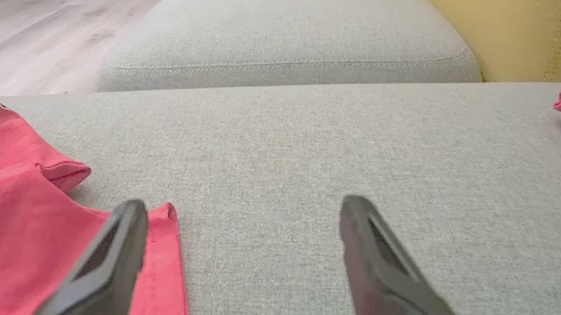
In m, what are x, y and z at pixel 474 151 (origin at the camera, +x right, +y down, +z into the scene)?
(0.130, -0.004, 0.334)

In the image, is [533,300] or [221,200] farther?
[221,200]

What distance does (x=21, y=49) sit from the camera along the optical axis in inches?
79.15

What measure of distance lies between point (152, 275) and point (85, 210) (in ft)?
0.187

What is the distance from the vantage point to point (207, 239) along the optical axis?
252 millimetres

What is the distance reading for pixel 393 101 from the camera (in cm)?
42.5

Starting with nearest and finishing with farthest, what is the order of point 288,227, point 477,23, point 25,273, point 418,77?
point 25,273, point 288,227, point 418,77, point 477,23

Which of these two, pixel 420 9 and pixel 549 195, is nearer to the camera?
pixel 549 195

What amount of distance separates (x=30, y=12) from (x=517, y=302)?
302.8 centimetres

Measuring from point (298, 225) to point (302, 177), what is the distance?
46 mm

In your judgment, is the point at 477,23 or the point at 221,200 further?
the point at 477,23

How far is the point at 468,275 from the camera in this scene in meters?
0.234

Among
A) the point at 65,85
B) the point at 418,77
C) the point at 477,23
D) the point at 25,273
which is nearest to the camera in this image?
the point at 25,273

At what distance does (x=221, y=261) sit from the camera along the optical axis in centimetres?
23.8

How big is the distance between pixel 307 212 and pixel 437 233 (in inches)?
2.70

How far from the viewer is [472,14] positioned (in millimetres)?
783

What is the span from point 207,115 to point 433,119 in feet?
0.586

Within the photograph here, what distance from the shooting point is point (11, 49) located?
2017 mm

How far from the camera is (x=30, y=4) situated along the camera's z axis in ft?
9.416

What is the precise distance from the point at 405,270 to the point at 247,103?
1.139 ft

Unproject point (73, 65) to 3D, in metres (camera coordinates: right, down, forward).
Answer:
(-0.788, -0.350, 1.765)

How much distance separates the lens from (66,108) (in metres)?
0.423

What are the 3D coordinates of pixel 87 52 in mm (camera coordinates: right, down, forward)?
(-794, -436, 1923)
